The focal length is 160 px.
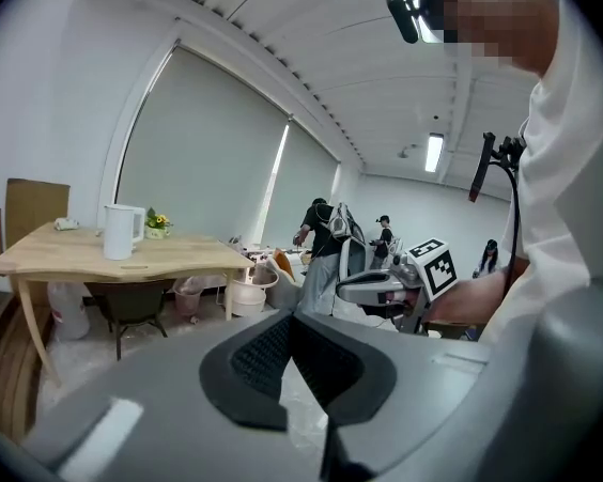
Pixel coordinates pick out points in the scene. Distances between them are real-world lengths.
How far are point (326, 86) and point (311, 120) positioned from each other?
0.597 metres

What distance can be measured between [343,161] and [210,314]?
3.773m

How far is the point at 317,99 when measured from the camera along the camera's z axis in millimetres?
1951

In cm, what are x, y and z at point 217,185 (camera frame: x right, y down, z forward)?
(-93.3, -62.0, 159.9)

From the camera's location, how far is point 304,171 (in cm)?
263.6

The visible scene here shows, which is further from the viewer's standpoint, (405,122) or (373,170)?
(373,170)

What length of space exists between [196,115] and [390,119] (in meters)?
2.601

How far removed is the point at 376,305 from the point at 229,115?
2.095m

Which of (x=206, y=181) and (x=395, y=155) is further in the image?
(x=395, y=155)

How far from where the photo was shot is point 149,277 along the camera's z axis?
540 mm

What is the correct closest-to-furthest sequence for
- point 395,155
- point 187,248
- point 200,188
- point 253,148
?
point 187,248
point 200,188
point 253,148
point 395,155

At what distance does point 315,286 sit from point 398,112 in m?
2.546

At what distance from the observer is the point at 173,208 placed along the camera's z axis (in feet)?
4.264

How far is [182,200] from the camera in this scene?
4.411 feet

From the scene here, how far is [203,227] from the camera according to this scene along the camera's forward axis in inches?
63.62

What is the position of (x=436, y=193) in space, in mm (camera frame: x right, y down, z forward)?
(3051, -1012, 2980)

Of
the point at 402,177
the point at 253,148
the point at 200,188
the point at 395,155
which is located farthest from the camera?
the point at 402,177

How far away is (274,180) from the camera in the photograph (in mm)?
2196

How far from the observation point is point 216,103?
4.045ft

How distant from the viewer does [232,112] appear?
1.411 meters

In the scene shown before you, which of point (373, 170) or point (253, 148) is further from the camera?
point (373, 170)

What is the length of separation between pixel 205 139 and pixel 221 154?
0.787 feet

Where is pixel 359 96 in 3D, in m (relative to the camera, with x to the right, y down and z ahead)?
(0.827, -1.939, 1.670)
